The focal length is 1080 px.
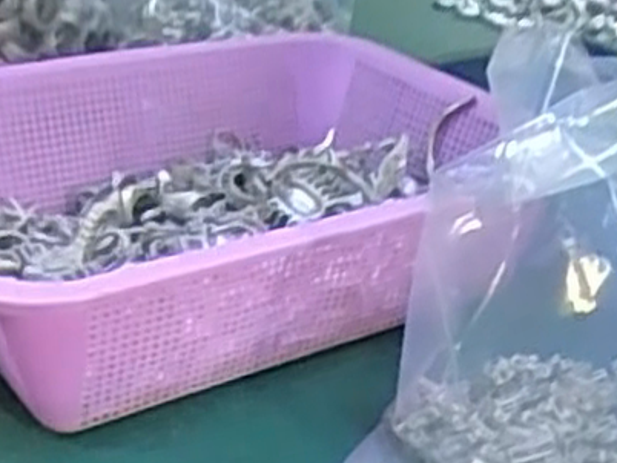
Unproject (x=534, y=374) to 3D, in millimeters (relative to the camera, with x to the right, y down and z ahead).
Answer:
(90, 57, 422)

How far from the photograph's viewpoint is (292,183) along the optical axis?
1.672 ft

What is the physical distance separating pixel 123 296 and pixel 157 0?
0.349 m

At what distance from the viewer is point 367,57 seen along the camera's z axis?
0.631m

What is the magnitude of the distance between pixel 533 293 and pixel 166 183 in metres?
0.191

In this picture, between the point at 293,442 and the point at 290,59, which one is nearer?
the point at 293,442

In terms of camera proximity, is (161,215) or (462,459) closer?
(462,459)

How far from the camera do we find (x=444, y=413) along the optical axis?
0.403 m

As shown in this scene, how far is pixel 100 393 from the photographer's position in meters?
0.394

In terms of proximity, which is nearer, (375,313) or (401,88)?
(375,313)

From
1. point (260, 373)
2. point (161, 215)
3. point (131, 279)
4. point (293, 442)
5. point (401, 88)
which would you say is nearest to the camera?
point (131, 279)

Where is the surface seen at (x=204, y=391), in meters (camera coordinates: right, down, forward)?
(-0.042, 0.065, 0.434)

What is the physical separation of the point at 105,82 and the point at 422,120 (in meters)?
0.165

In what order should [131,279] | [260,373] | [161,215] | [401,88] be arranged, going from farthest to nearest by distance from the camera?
[401,88], [161,215], [260,373], [131,279]

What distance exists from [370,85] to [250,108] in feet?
0.231

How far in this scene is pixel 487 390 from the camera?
16.16 inches

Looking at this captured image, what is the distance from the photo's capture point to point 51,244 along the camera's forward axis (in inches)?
19.04

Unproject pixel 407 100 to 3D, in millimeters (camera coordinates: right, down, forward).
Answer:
(53, -70, 586)

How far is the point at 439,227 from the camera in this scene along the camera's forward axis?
0.424m

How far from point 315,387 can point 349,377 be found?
16mm

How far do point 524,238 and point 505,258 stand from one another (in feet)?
0.048

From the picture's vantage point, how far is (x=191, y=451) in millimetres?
401

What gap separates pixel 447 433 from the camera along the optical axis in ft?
1.289
